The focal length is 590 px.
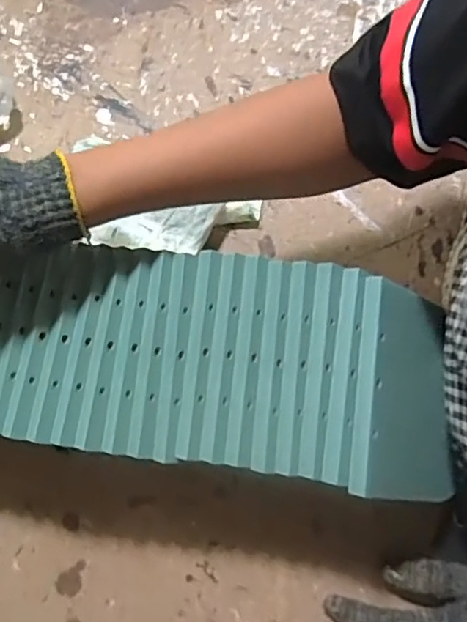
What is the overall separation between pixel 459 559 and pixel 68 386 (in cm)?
35.6

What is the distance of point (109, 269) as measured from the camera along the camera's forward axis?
0.422 metres

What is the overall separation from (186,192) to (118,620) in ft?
1.195

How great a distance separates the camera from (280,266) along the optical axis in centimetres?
43.0

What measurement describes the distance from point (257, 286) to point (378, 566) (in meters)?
0.272

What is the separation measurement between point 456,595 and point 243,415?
23.1 centimetres

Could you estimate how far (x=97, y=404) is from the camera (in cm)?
41.1

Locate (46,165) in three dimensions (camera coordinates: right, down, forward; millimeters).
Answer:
(-127, -99, 372)

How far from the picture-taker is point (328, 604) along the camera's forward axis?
514mm

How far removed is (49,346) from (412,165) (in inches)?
10.79

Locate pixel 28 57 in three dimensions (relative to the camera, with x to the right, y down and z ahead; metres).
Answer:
(-0.228, -0.282, 0.595)

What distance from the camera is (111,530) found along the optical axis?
526 mm

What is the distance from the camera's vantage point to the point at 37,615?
50.7cm

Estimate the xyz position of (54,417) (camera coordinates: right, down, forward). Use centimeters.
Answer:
(-12.8, 7.2, 40.8)

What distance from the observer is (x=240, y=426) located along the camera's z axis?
41.5 centimetres

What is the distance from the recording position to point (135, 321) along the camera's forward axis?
421 mm

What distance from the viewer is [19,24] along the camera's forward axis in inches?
23.77
